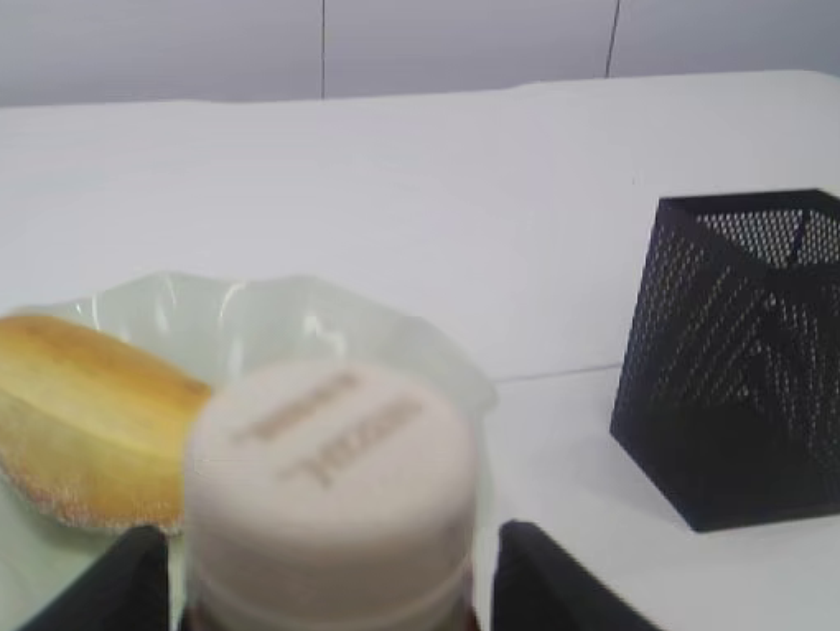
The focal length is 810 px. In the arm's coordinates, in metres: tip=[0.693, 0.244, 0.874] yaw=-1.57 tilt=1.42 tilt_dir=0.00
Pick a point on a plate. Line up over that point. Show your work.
Plate: at (4, 559)
Going straight down, the gripper lands at: (331, 583)
Offset right in the image ~ -0.109 m
Offset up in the image ~ 0.125 m
Image right, in the arm's axes = (cos(yaw), sin(yaw)) = (cos(-1.57), sin(-1.57)) = (0.001, -1.000)
Image up, in the arm's axes = (-sin(yaw), cos(yaw)) = (1.000, 0.001)
Move = offset right * image right + offset up * image up = -0.109 * (0.001, -1.000) + 0.125 * (1.000, 0.001) = (0.125, 0.109) m
Goal = tip + move = (0.693, 0.244) + (0.125, 0.109) = (0.818, 0.353) m
Length of the move = sqrt(0.125**2 + 0.109**2) = 0.166 m
Lined up to begin with (within 0.02 m)? 0.166 >= 0.02, so no
